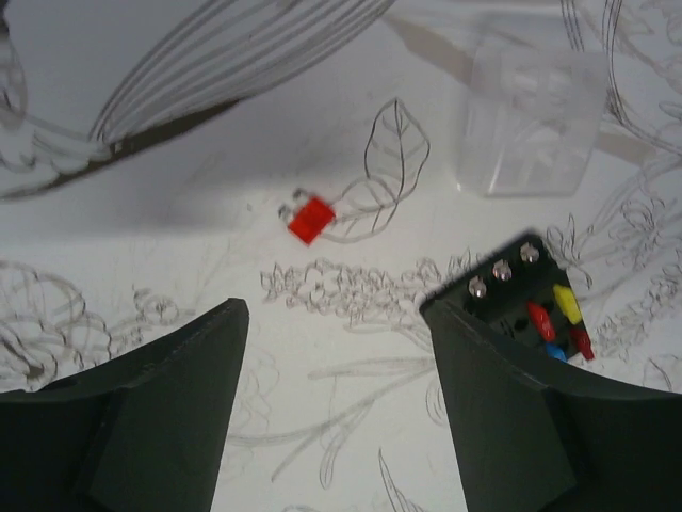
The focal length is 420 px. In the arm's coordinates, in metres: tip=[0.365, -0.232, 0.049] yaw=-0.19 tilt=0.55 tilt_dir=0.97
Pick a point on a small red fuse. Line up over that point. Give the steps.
Small red fuse: pixel (306, 221)
Where the gripper would land: (305, 264)
Error right in the picture ≈ 0.001 m
Error up in the picture ≈ 0.021 m
Picture right, in the arm's axes = (cos(yaw), sin(yaw)) = (cos(-0.19), sin(-0.19)) = (0.982, -0.189)
Picture up, in the arm's axes = (-sin(yaw), cos(yaw)) = (0.189, 0.982)
Move = error right * picture right + error up * picture up = 0.001 * (0.982, -0.189) + 0.021 * (0.189, 0.982) = (0.005, 0.020) m
Target = tip + move = (0.365, -0.232) + (0.005, 0.020) = (0.370, -0.212) m
Distance to move = sqrt(0.005^2 + 0.020^2) = 0.021 m
Lined up already (within 0.02 m)? 0.021 >= 0.02, so no
